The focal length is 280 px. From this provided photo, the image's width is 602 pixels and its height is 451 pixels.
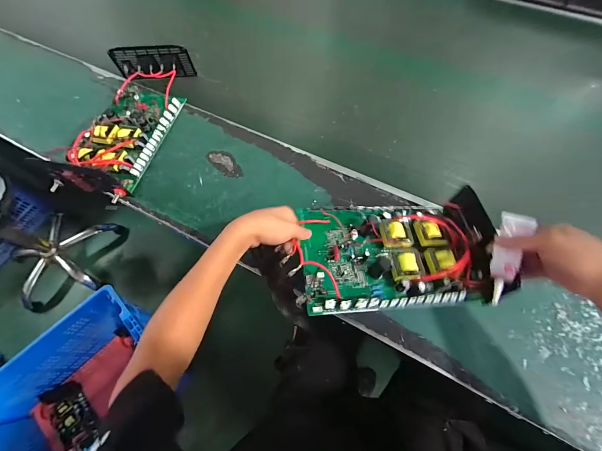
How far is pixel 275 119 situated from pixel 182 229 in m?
0.65

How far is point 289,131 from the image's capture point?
1.03 m

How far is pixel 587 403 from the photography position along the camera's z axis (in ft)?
1.24

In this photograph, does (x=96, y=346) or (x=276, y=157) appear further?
(x=96, y=346)

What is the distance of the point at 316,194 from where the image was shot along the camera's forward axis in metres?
0.59

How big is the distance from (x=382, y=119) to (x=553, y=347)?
2.126 ft

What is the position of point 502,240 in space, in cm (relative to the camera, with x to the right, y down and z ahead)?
(27.6, 2.0, 38.0)

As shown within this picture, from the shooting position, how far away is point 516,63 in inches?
17.93

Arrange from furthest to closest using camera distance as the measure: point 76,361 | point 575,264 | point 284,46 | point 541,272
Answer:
point 76,361, point 284,46, point 541,272, point 575,264

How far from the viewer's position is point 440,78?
0.64 meters

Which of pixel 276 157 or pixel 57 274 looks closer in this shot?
pixel 276 157

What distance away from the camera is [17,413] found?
0.96 m

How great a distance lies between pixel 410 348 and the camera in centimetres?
44.5

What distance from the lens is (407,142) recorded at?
0.75 m

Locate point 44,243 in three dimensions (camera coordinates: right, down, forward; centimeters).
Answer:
(-111.7, 7.9, 120.9)

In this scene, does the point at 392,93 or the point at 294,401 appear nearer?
the point at 294,401

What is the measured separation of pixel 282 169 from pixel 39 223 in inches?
60.94

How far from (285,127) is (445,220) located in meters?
0.74

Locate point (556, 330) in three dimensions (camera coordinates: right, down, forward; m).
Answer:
(0.393, 0.161, 0.427)

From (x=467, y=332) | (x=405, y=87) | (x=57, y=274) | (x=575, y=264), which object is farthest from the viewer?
(x=57, y=274)

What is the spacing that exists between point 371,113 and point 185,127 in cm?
53.0

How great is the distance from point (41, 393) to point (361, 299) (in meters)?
1.30

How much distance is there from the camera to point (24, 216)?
1.39 meters
